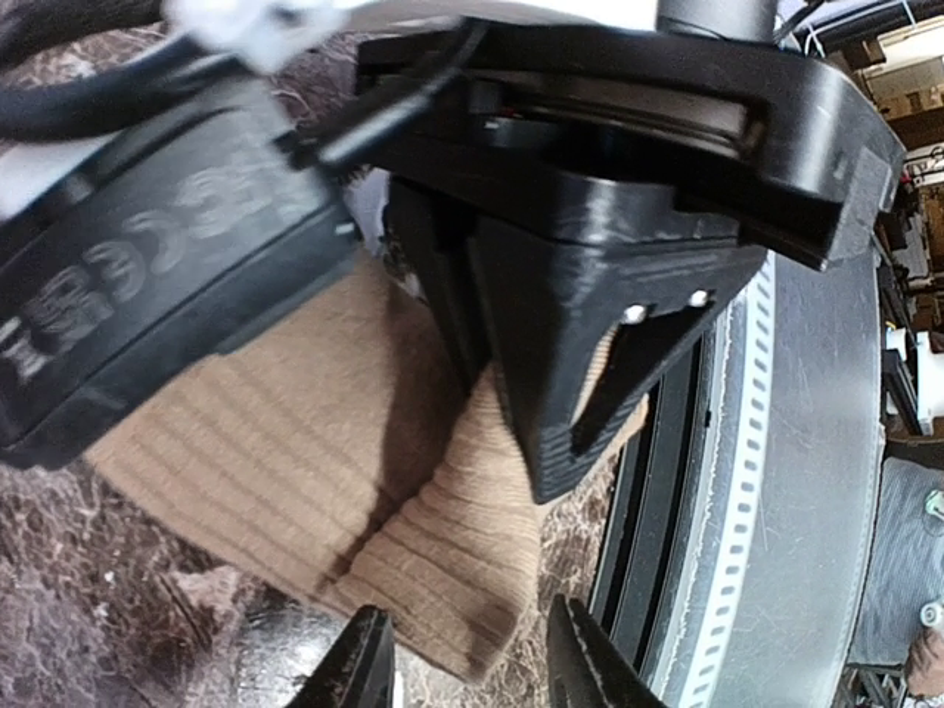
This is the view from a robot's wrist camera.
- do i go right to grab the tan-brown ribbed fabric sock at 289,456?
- No.
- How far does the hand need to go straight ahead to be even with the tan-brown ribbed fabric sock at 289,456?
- Around 2.6 cm to go.
